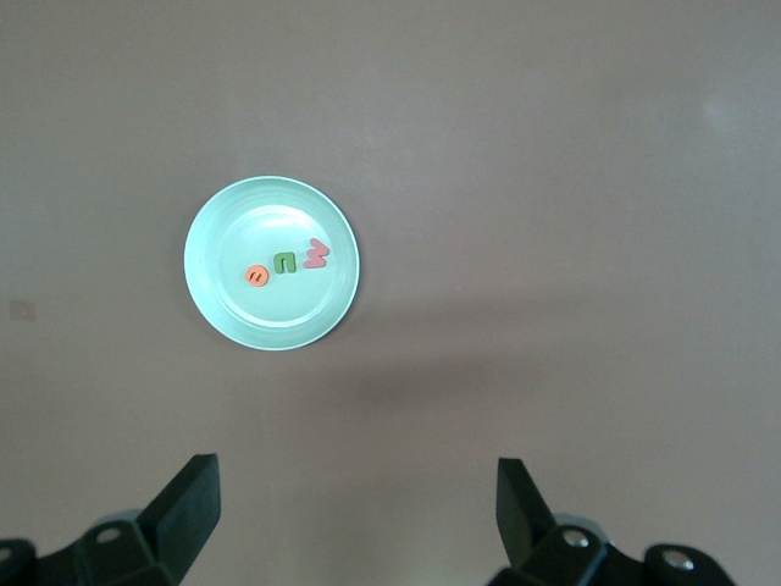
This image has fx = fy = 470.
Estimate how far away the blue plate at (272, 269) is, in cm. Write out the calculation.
Actual span ≈ 19.7 cm
Edges: (184, 263), (358, 263)
Span in pixels = 358 − 184 = 174 px
Depth = focal length × actual span / span in pixels = 470 × 19.7 / 174 = 53.2 cm
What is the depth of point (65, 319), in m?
0.57
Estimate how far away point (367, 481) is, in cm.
59.7
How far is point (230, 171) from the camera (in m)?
0.54
